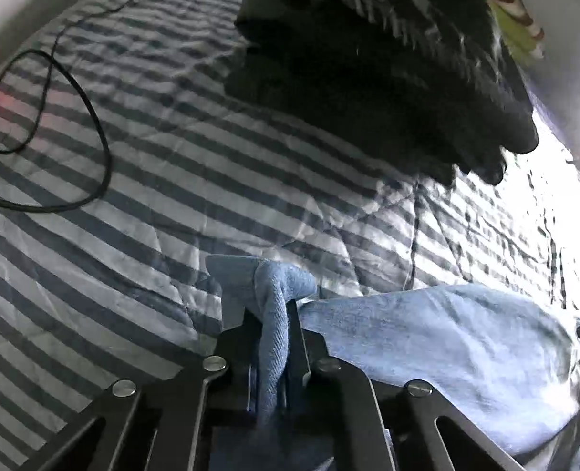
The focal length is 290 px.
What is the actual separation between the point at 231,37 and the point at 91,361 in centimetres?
30.2

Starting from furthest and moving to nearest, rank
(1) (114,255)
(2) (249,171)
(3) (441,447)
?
1. (2) (249,171)
2. (1) (114,255)
3. (3) (441,447)

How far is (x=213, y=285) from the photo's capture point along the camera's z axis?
0.155 meters

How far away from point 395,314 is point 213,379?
0.132m

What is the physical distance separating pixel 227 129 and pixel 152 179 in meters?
0.066

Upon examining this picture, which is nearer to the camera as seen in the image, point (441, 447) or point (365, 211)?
point (441, 447)

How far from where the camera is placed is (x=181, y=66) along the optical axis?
21.2cm

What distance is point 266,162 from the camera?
7.76 inches

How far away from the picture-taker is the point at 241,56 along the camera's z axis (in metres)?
0.233

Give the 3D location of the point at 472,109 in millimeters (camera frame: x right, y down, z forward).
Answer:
(124, -83, 156)

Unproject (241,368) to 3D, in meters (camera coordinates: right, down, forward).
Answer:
(-0.014, 0.040, 0.082)

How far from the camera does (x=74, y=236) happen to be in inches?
5.40

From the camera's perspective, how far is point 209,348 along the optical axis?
0.463 feet

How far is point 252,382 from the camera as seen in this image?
0.262 ft

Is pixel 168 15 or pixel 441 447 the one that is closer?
pixel 441 447

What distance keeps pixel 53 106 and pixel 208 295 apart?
0.193m

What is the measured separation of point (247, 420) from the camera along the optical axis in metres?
0.068

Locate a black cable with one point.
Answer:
(78, 133)

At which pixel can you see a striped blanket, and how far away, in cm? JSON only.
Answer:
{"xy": [117, 199], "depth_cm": 15.4}
